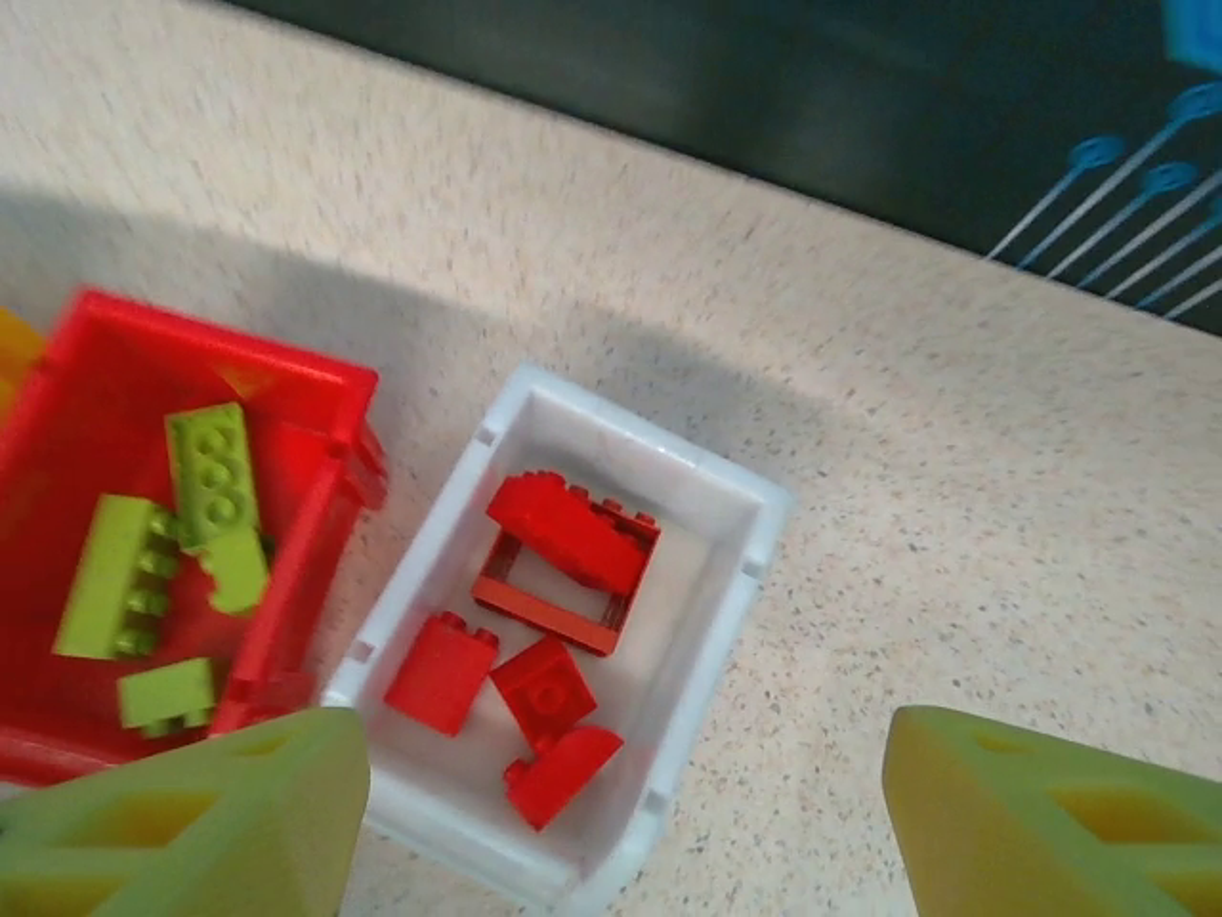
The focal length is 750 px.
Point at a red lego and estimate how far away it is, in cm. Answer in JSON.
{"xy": [447, 663], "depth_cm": 29.7}
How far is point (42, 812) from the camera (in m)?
0.065
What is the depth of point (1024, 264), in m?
0.430
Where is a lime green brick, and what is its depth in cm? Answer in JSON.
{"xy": [128, 558], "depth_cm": 29.5}
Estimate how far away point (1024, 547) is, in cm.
37.9
